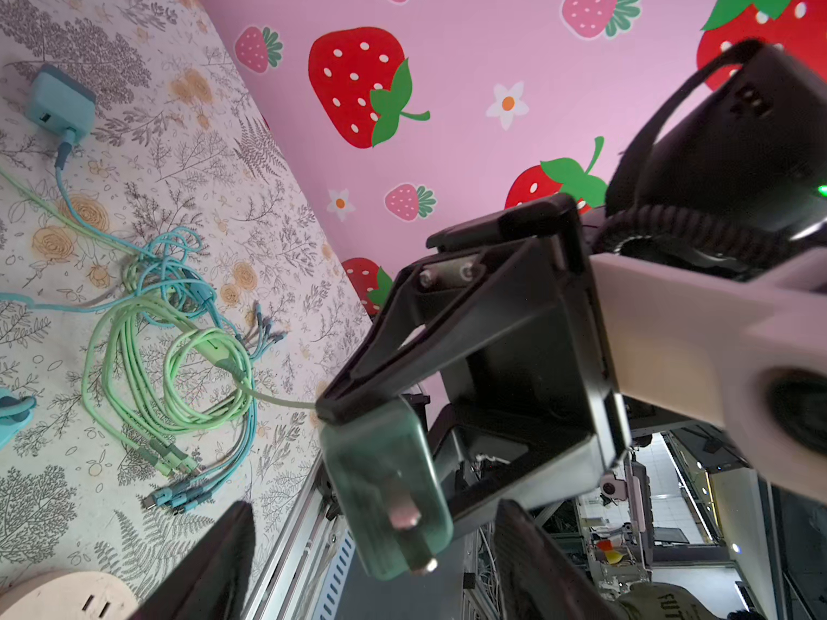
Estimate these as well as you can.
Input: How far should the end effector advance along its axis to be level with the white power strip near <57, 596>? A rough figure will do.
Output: 3 inches
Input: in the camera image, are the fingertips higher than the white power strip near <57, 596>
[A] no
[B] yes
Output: B
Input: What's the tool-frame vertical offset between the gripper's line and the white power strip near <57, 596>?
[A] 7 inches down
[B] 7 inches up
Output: A
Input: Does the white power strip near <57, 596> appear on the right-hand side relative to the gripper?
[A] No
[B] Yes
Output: A
